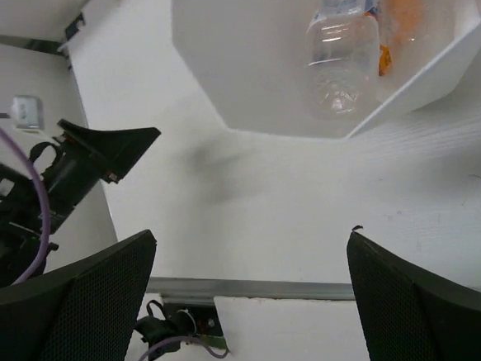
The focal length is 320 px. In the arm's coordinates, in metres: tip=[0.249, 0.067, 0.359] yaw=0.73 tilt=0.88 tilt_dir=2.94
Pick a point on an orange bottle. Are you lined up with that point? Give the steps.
Orange bottle: pixel (404, 21)
Spot straight below the gripper: (415, 165)
Gap right in the picture ≈ -0.025 m
Gap up in the picture ≈ 0.174 m
Picture right, in the arm's axes = (cos(yaw), sin(yaw)) = (cos(0.73), sin(0.73)) = (0.745, 0.667)
Picture up, in the arm's axes = (-sin(yaw), cos(yaw)) = (-0.667, 0.745)
Move = gap right × picture right + gap up × picture up = -0.025 × (0.745, 0.667) + 0.174 × (-0.667, 0.745) = (-0.135, 0.113) m
Goal = tip + move = (0.249, 0.067) + (-0.135, 0.113) = (0.114, 0.180) m
Length of the move = √((-0.135)² + 0.113²) = 0.176 m
Lined up (within 0.02 m)? 0.176 ≥ 0.02, so no
